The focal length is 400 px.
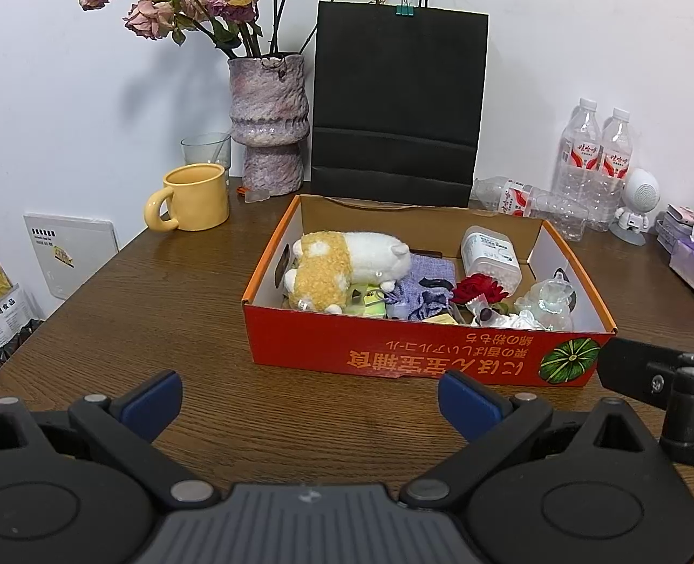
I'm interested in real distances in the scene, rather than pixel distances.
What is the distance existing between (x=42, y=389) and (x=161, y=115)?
0.643m

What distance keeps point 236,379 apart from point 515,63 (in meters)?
0.641

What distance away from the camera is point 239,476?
0.263 meters

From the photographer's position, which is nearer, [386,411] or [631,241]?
[386,411]

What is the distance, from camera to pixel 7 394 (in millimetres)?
287

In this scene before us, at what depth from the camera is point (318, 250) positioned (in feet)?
1.300

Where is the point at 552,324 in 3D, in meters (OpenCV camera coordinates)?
(0.204, 0.042, 0.362)

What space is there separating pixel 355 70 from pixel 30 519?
610 millimetres

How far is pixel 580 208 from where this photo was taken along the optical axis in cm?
57.4

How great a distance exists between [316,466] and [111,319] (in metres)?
0.284

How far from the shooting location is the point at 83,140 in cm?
80.0

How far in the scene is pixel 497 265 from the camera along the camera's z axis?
436 mm

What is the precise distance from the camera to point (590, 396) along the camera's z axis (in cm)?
33.0

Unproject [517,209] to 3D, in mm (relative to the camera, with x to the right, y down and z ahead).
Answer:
(280, -116, 613)

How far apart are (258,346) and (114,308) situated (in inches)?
8.04

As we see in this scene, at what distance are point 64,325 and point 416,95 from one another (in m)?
0.559

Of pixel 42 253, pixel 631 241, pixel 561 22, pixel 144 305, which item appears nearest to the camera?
pixel 144 305

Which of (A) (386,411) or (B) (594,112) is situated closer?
(A) (386,411)

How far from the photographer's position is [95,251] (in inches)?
38.50

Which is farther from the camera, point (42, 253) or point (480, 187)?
point (42, 253)

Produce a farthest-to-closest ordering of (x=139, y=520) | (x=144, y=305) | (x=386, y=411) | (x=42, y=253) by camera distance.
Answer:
1. (x=42, y=253)
2. (x=144, y=305)
3. (x=386, y=411)
4. (x=139, y=520)

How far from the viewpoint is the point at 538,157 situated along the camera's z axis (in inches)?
25.75

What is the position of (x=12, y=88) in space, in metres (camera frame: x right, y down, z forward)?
(-0.920, -0.544, 0.737)
